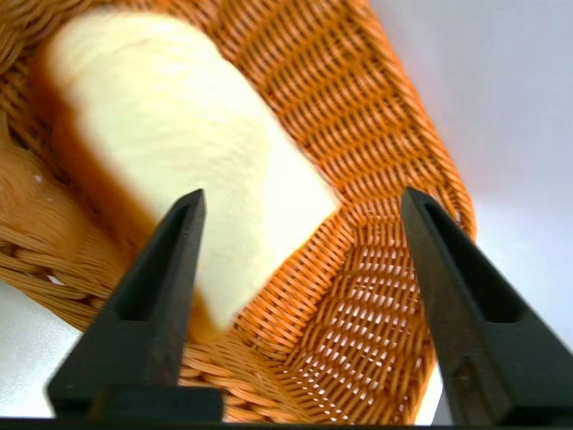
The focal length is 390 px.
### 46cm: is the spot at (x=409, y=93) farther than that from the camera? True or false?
False

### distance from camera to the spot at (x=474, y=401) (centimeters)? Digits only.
7.6

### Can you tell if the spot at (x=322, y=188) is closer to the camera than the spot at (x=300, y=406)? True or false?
False

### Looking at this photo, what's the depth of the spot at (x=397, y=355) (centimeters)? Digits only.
23.6

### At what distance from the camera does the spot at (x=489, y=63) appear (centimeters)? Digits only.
20.2

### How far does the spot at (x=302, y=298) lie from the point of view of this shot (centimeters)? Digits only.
27.2

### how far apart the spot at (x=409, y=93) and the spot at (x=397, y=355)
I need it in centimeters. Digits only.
15.4

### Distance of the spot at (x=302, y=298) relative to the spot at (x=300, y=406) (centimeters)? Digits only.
7.7

